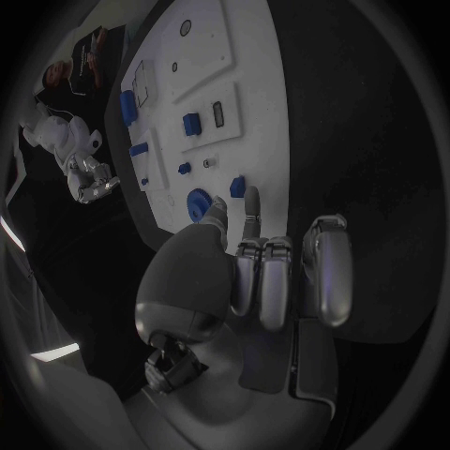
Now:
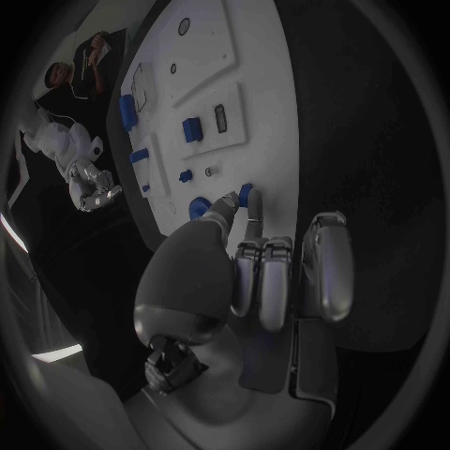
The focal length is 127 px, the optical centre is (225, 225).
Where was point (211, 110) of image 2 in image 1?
[209, 106]
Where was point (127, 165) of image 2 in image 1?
[126, 159]
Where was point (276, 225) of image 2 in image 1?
[269, 212]
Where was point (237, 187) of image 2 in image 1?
[233, 178]
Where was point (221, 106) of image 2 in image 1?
[219, 103]
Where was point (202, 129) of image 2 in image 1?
[200, 124]
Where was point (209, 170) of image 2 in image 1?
[207, 161]
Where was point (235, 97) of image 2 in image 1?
[232, 95]
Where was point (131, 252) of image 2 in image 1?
[128, 248]
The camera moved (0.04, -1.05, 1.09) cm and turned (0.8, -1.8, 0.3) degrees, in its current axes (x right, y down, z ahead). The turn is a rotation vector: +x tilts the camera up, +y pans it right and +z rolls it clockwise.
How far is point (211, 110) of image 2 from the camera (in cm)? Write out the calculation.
Same point in image 1: (209, 106)
Lens distortion: too large to triangulate
Estimated depth ~ 12.0 cm
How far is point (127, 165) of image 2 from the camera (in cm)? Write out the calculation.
Same point in image 1: (126, 159)
Lens distortion: too large to triangulate
Estimated depth ~ 36.7 cm
